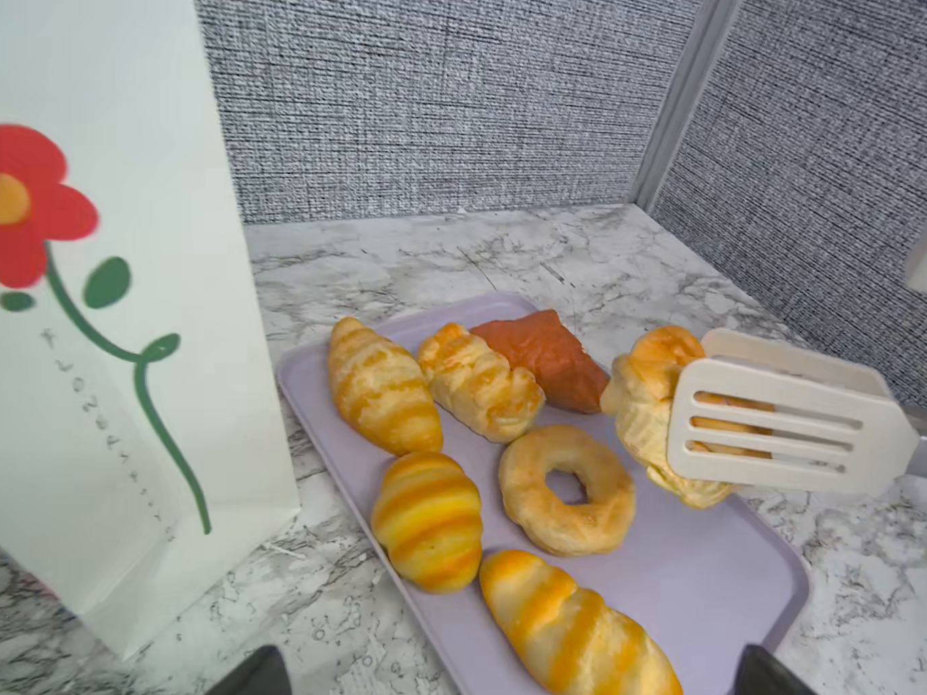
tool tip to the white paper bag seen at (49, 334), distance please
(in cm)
16.3 centimetres
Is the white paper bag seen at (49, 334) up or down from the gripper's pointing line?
up
